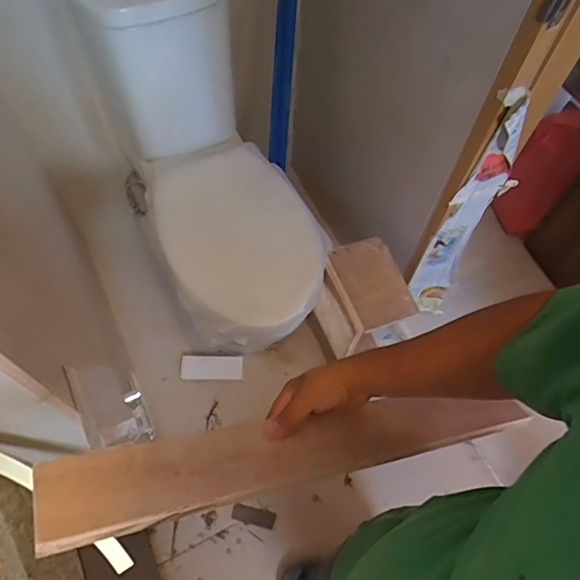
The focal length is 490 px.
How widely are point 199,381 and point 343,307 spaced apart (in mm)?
528

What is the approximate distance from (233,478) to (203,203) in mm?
833

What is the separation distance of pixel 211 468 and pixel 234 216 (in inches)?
31.59

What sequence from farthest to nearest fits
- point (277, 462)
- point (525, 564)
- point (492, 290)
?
1. point (492, 290)
2. point (277, 462)
3. point (525, 564)

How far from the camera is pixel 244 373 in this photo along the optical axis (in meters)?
1.45

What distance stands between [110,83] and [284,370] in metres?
0.91

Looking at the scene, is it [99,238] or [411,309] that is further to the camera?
[99,238]

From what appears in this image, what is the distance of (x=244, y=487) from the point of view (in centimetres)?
48.3

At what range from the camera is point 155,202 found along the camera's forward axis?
1.21 m

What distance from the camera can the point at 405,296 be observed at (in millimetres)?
1158

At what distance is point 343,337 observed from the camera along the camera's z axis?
1238mm

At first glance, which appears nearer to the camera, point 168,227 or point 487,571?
point 487,571

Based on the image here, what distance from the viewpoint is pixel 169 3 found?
1.05 meters

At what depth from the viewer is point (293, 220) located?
3.920 feet

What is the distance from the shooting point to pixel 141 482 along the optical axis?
460 mm

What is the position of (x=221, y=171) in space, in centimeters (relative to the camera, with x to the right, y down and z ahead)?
(-17.3, -30.0, 123.3)

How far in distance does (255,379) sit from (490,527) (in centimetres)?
124.2

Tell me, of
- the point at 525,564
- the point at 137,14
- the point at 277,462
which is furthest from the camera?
the point at 137,14

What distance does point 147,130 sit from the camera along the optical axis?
1.33 meters

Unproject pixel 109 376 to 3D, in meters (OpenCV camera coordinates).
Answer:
(-0.267, 0.129, 0.720)

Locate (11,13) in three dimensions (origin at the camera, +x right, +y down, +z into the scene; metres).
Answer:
(-0.653, -0.647, 1.139)

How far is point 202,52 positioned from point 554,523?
1147 mm
